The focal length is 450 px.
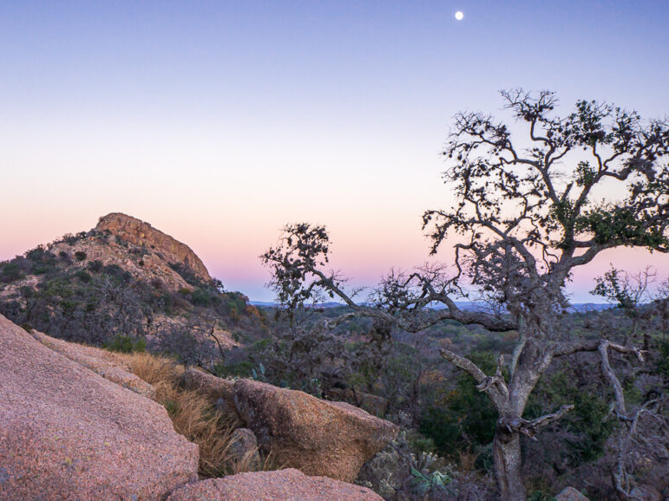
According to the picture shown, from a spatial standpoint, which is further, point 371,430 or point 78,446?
point 371,430

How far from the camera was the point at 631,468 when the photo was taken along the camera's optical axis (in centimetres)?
764

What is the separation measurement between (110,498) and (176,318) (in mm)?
28565

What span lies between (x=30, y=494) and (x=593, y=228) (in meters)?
11.5

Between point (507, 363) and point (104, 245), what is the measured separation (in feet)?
121

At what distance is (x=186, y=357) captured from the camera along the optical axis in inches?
589

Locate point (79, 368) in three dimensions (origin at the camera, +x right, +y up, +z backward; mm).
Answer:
(-2943, -1369, -5219)

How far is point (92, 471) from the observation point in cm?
338

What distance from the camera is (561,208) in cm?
1132

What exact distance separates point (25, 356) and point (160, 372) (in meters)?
3.21

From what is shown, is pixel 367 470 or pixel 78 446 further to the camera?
pixel 367 470

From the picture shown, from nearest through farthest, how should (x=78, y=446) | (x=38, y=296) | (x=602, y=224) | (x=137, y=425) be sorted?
(x=78, y=446) < (x=137, y=425) < (x=602, y=224) < (x=38, y=296)

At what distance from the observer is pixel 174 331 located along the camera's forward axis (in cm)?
1754

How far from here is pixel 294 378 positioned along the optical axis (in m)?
11.9

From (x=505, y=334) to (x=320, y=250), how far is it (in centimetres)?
2428

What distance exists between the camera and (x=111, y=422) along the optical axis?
4.06 metres

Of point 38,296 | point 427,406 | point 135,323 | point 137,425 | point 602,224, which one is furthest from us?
point 38,296

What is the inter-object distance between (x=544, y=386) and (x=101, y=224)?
46.6 meters

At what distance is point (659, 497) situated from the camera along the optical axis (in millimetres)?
8787

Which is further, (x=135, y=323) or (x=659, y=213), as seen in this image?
(x=135, y=323)

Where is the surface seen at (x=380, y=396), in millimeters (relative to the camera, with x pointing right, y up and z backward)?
(1412, -4489, -13729)

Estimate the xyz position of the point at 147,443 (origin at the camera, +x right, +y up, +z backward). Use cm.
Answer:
(-163, -168, -393)

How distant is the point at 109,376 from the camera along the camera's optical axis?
5871 mm
